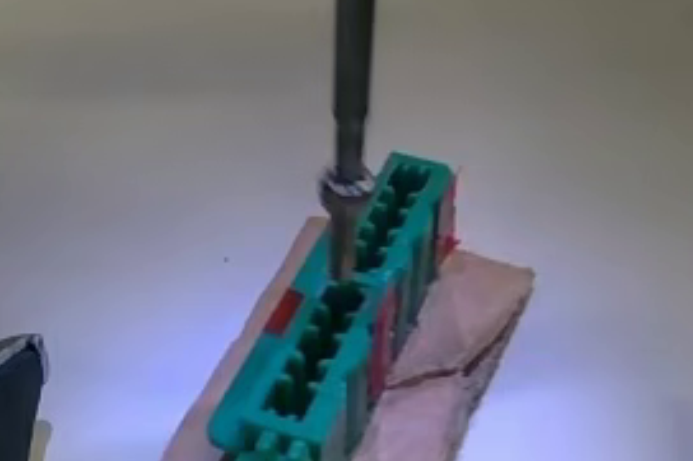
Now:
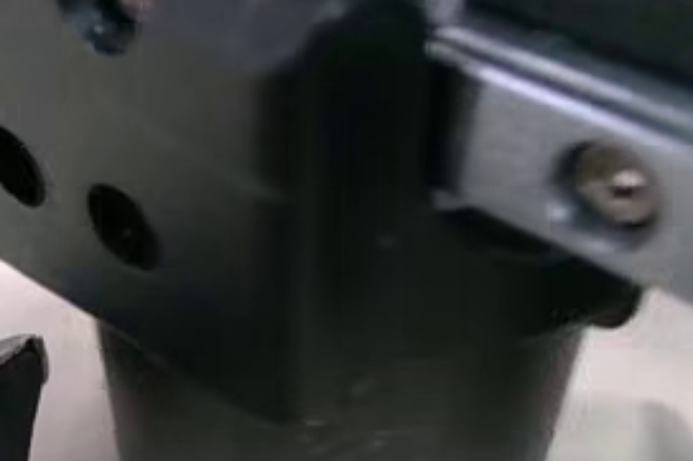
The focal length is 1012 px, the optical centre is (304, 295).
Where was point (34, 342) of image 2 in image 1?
on the gripper
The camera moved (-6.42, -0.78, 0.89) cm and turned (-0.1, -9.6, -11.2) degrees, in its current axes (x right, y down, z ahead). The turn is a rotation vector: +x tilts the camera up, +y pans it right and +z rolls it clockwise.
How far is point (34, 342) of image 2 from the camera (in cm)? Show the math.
In image 1: it moves with the camera, so can't triangulate
Depth by eye ≈ 9.2 cm
